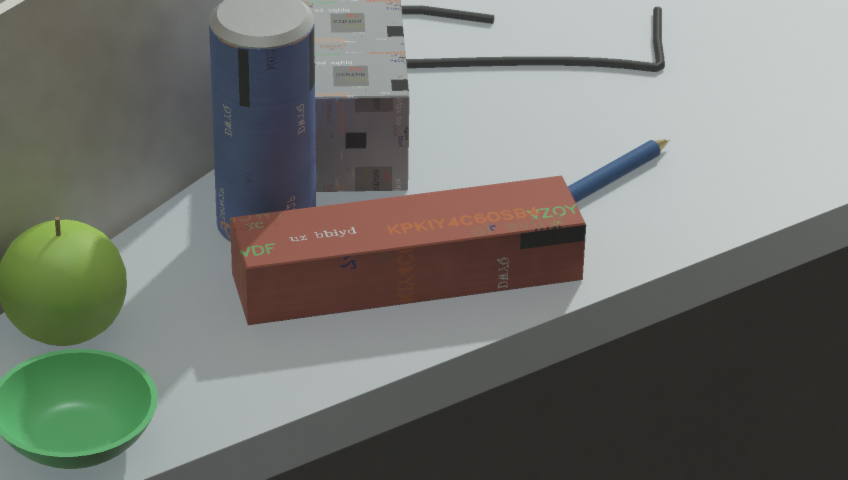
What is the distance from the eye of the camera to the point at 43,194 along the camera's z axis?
1.340 m

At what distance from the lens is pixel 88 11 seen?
1.314 m

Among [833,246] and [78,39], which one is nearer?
[833,246]

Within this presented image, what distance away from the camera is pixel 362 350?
1330 mm

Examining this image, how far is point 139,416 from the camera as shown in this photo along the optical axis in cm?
126.6

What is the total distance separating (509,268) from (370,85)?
13.1 cm

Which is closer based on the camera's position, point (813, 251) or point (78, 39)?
point (813, 251)

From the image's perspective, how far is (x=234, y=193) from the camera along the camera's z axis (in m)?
1.372

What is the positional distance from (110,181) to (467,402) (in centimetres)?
54.1

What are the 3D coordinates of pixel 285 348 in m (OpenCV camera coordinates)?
(-0.070, 0.055, 1.330)

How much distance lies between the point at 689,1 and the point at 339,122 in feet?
0.968

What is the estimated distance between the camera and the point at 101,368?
1286mm

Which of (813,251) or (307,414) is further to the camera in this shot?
(307,414)

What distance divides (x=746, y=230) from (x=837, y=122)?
4.81 inches

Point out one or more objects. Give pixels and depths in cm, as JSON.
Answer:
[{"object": "bowl", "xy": [75, 407], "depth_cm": 128.4}, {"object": "can", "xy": [262, 107], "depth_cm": 133.5}]

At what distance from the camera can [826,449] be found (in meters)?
1.009

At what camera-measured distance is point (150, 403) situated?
4.124 ft

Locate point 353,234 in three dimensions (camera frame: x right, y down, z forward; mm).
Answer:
(-36, -3, 1346)
